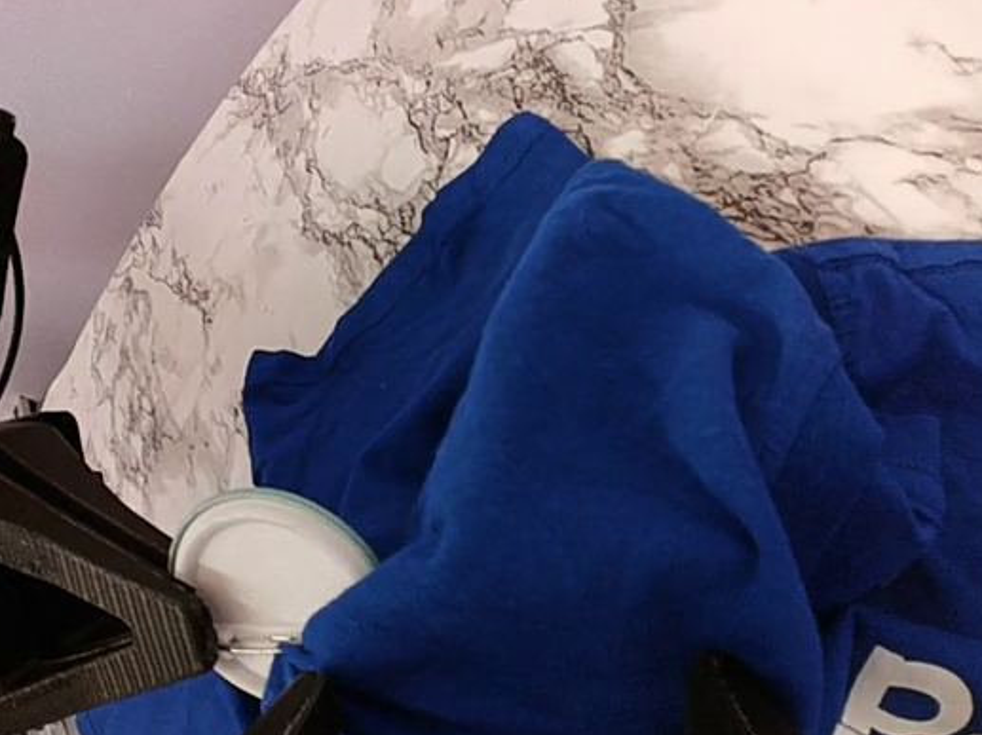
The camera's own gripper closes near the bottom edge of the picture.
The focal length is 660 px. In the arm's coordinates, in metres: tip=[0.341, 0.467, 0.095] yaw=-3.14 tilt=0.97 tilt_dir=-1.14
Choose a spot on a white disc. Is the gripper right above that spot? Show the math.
White disc: pixel (264, 557)
Going straight down, the gripper lands at: (508, 703)
Error right in the image ≈ -0.032 m
Error up in the image ≈ 0.023 m
Image right, in the arm's axes = (cos(yaw), sin(yaw)) = (cos(-3.14), sin(-3.14)) = (-1.000, -0.002)
Image up, in the arm's axes = (-sin(yaw), cos(yaw)) = (0.002, -1.000)
Move = error right × image right + error up × image up = -0.032 × (-1.000, -0.002) + 0.023 × (0.002, -1.000) = (0.032, -0.023) m
New position = tip + move = (0.341, 0.467) + (0.032, -0.023) = (0.373, 0.444) m
Distance to move = √(0.032² + (-0.023)²) = 0.039 m
Lined up (within 0.02 m)? 0.039 ≥ 0.02, so no
